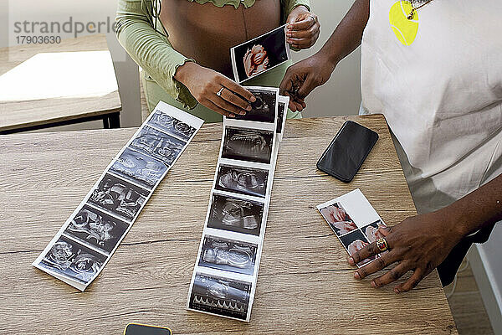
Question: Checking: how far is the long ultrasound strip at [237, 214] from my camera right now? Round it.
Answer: 1.7 m.

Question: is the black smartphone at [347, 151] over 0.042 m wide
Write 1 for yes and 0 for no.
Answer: 1

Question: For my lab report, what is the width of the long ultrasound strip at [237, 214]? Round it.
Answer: 0.1 m.

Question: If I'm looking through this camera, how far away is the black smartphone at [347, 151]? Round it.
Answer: 1.8 m.

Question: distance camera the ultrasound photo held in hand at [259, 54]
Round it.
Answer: 2.0 m.

